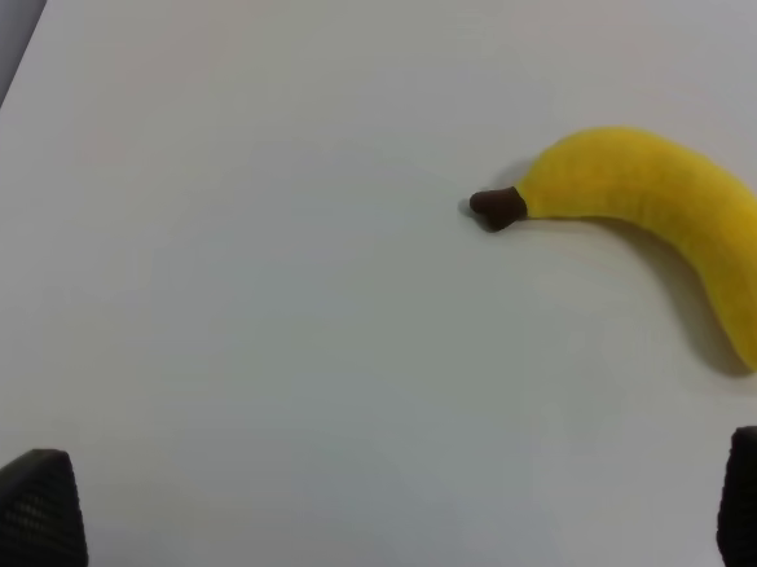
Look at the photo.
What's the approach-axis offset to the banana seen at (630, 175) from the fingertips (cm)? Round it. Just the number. 32
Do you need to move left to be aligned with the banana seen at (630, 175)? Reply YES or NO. NO.
